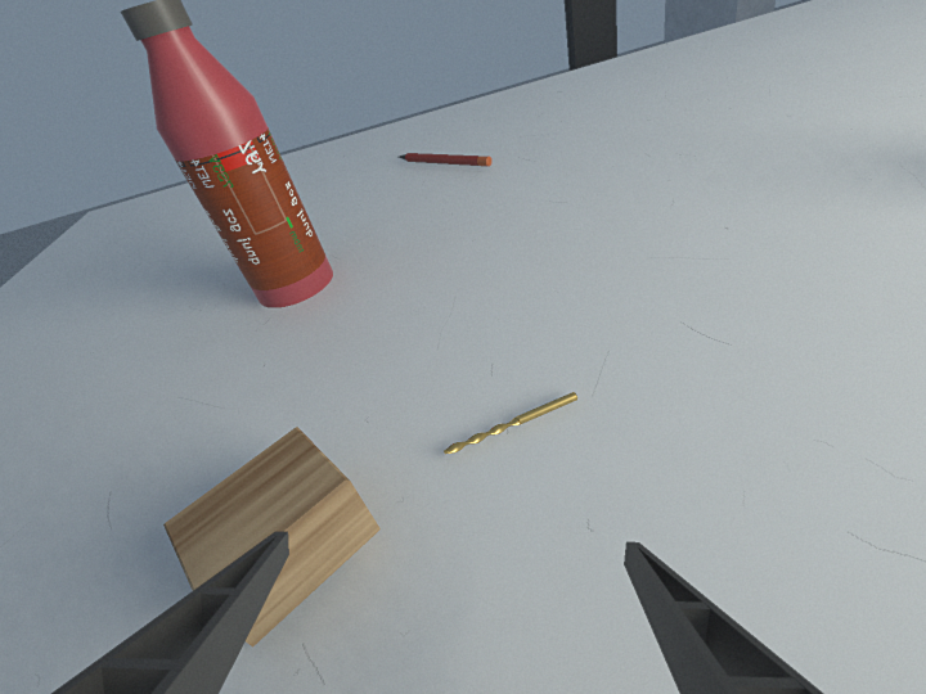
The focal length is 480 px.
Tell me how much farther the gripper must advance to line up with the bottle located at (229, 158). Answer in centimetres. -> 19.0 centimetres
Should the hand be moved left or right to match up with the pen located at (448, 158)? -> Left
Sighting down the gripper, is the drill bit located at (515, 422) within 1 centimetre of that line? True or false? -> False
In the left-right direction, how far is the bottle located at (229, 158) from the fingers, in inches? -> Left: 5.2 inches
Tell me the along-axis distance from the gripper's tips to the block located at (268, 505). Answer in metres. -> 0.049 metres
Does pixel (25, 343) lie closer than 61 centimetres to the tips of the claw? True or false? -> True
